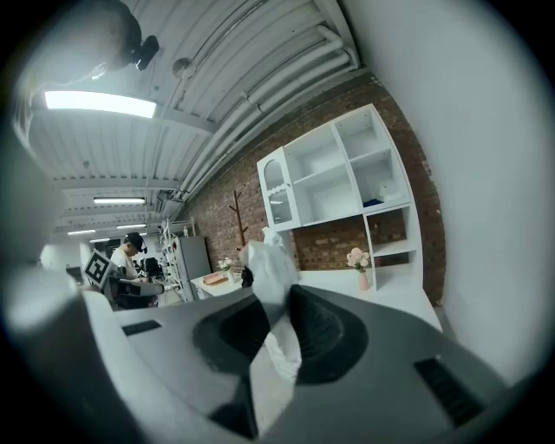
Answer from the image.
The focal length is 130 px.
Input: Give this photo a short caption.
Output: Gripper's view of a workshop with white shelves
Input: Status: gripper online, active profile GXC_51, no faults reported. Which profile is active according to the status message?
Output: GXC_51
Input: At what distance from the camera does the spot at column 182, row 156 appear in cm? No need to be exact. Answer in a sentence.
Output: Seen from the camera, the spot at column 182, row 156 lies at a depth of 198 centimetres.
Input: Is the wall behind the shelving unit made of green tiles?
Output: No, the wall behind the shelving unit is brick.
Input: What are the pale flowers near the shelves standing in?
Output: A small pinkish vase
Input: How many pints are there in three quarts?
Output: Six pints
